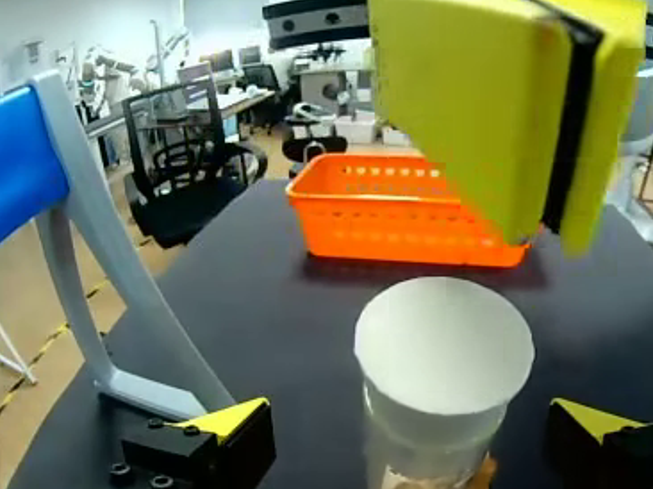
Which has the larger distance to the camera, the spot at pixel <148, 381> or the spot at pixel <443, 272>? Reply in plain English.
It's the spot at pixel <443, 272>.

Which has the larger distance to the camera, the spot at pixel <273, 352> or the spot at pixel <284, 231>? Reply in plain English.
It's the spot at pixel <284, 231>.

Which has the larger distance to the camera, the spot at pixel <625, 322> or the spot at pixel <107, 325>? Reply in plain English.
It's the spot at pixel <107, 325>.

From the camera's point of view, is the spot at pixel <241, 186> more than 900mm away? True or false?
true

